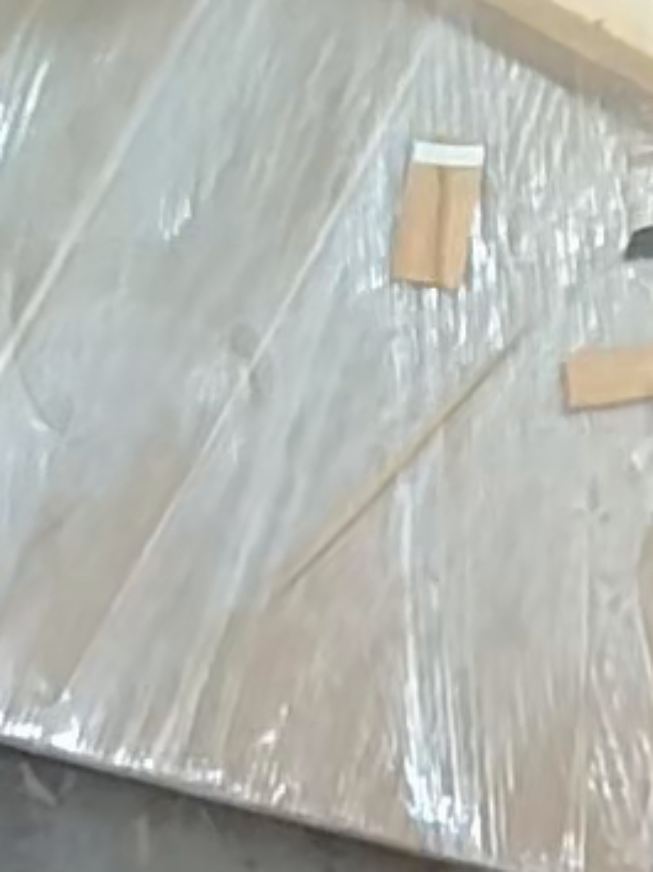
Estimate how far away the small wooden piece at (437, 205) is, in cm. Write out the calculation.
Edge pixels: (451, 143), (421, 287)
Real size: about 6.9 cm
Apparent size = sqrt((451 - 421)^2 + (287 - 143)^2) = 147 px
Focal length: about 1410 px
Distance = focal length * real size / apparent size = 1410 * 6.9 / 147 = 66.2 cm
